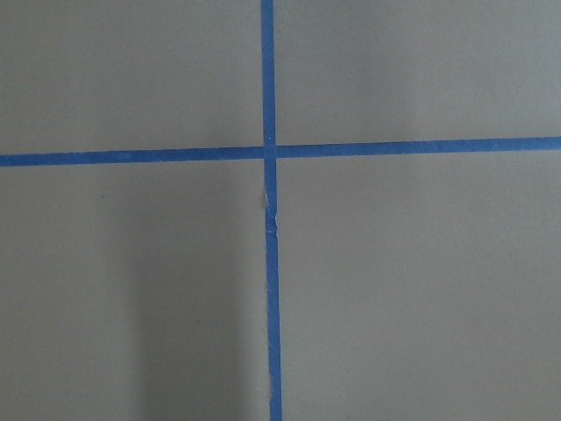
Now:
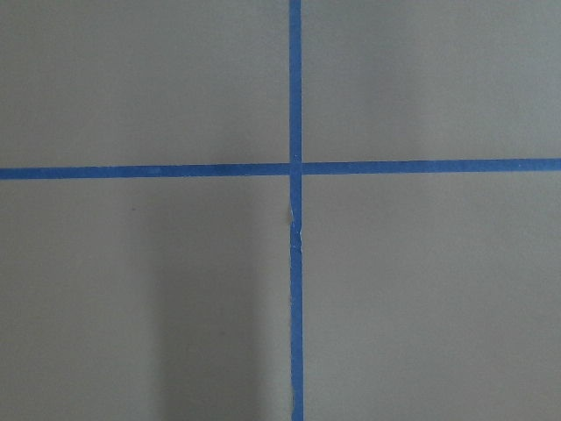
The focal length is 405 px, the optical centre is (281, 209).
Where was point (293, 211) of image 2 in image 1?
[268, 196]
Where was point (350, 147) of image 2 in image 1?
[325, 129]
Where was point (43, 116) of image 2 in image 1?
[6, 100]
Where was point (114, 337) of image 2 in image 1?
[86, 328]
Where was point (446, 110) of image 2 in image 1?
[422, 89]
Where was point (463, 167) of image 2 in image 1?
[439, 148]
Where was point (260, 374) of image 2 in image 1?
[237, 362]
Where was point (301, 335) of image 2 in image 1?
[278, 321]
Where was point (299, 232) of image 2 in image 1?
[274, 217]
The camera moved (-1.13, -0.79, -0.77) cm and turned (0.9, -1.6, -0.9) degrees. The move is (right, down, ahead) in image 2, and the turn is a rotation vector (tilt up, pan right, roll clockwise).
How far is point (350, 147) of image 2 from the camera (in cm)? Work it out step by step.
Match in image 1: (325, 129)
Lens distortion: small
Corrected for the turn = (325, 129) rotated by (-0.9, 1.6, 0.9) degrees = (338, 136)
Disparity in x = 338 − 350 = -12 px
Pixels from centre = 338 − 281 = 57 px
Depth = (focal length × move right − pixels from centre × move ahead) ÷ disparity = (405 × (-1.13) − 57 × (-0.77)) ÷ (-12) = (-457.65 − (-43.89)) ÷ (-12) = -413.76 ÷ (-12) = 34.5 cm
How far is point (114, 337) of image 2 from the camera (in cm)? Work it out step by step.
Match in image 1: (86, 328)
Lens distortion: small
Corrected for the turn = (86, 328) rotated by (-0.9, 1.6, 0.9) degrees = (97, 330)
Disparity in x = 97 − 114 = -17 px
Pixels from centre = 97 − 281 = -184 px
Depth = (focal length × move right − pixels from centre × move ahead) ÷ disparity = (405 × (-1.13) − (-184) × (-0.77)) ÷ (-17) = (-457.65 − 141.68) ÷ (-17) = -599.33 ÷ (-17) = 35.3 cm
